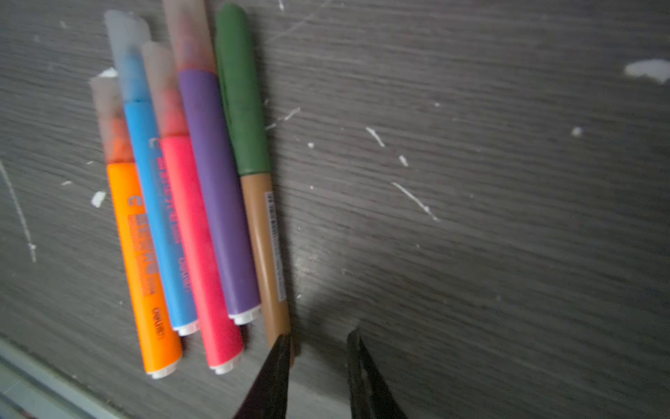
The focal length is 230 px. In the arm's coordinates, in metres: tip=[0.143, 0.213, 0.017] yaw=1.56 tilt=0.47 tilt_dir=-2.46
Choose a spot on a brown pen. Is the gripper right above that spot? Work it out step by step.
Brown pen: pixel (266, 247)
Going straight down, the gripper lands at: (325, 331)
Gap right in the image ≈ -0.021 m
Gap up in the image ≈ 0.037 m
Image right, in the arm's axes = (cos(yaw), sin(yaw)) = (cos(1.56), sin(1.56)) = (0.011, 1.000)
Image up, in the arm's axes = (-sin(yaw), cos(yaw)) = (-1.000, 0.011)
Move = gap right · image right + gap up · image up = -0.021 · (0.011, 1.000) + 0.037 · (-1.000, 0.011) = (-0.037, -0.021) m
New position = tip + move = (0.143, 0.213) + (-0.037, -0.021) = (0.106, 0.192) m
Length of the move = √((-0.037)² + (-0.021)²) = 0.043 m
Lined up (within 0.02 m)? 0.043 ≥ 0.02, so no
